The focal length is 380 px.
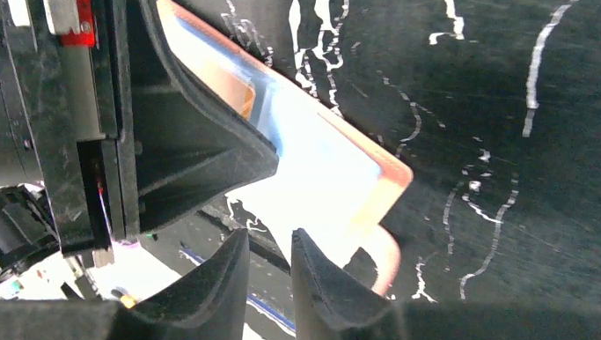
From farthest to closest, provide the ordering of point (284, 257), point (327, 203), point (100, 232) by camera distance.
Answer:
point (284, 257) → point (327, 203) → point (100, 232)

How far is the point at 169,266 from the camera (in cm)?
44.3

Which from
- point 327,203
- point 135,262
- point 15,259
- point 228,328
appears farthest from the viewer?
point 135,262

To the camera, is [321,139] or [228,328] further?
[321,139]

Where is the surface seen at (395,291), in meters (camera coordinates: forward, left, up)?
(0.214, -0.053, -0.068)

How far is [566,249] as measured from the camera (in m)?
0.14

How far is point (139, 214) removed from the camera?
0.495 ft

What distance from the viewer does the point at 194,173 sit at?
16.4 centimetres

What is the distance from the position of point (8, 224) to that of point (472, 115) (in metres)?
0.40

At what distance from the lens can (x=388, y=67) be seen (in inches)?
5.88

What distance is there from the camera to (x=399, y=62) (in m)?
0.14

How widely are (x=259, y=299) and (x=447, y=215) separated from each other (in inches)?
8.60

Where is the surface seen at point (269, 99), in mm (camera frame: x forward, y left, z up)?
(183, 15, 34)

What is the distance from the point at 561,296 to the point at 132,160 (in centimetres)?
17.0

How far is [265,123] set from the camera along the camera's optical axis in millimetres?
192

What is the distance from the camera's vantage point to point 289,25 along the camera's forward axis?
16.6 cm

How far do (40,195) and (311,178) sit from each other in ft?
1.08

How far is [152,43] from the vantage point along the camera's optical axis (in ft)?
0.36

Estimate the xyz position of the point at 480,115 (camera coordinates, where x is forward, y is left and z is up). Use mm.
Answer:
(138, -62, 19)

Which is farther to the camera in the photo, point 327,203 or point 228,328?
point 327,203

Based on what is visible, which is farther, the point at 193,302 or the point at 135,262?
the point at 135,262

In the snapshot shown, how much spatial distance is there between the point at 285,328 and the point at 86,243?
236mm

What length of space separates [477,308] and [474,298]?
16.8 cm
